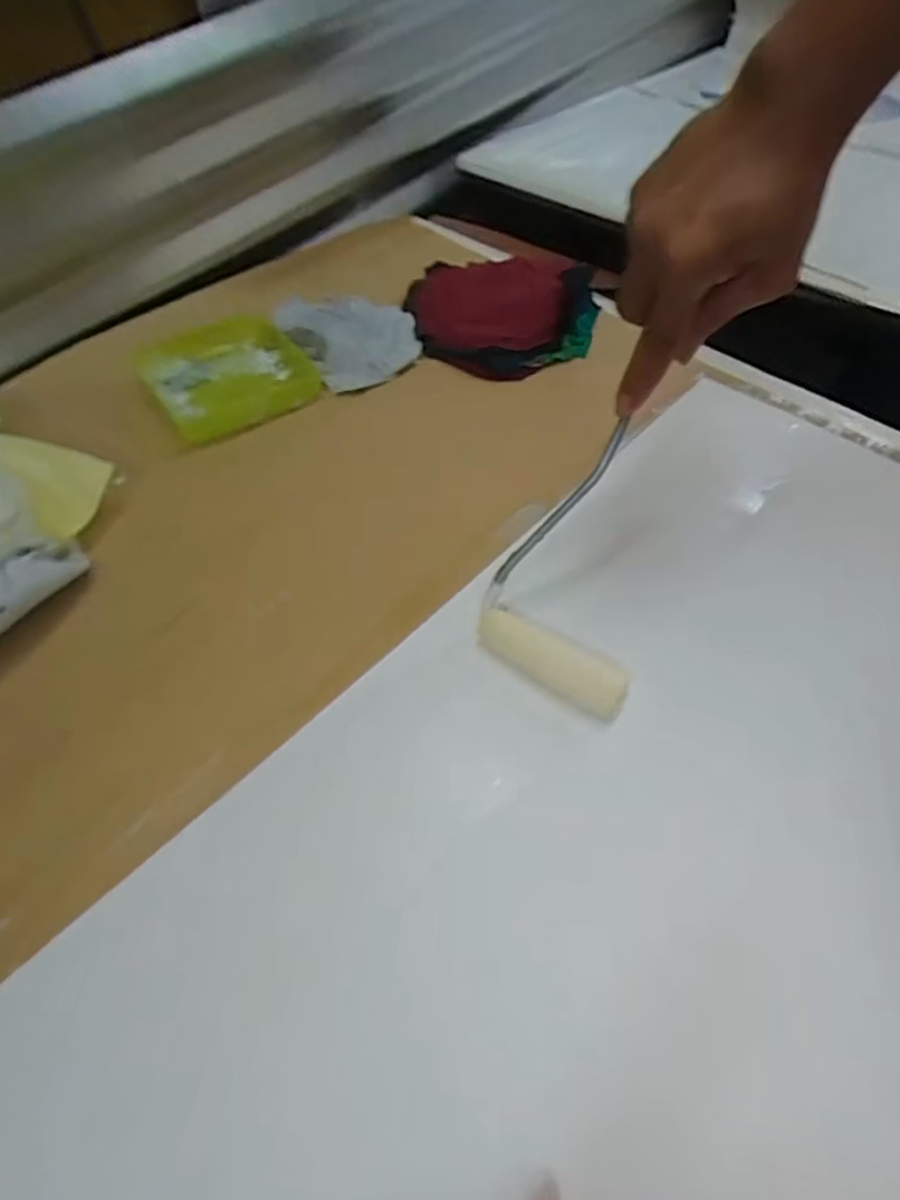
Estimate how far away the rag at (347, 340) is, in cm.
61.0
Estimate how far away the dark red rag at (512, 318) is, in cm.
63.3
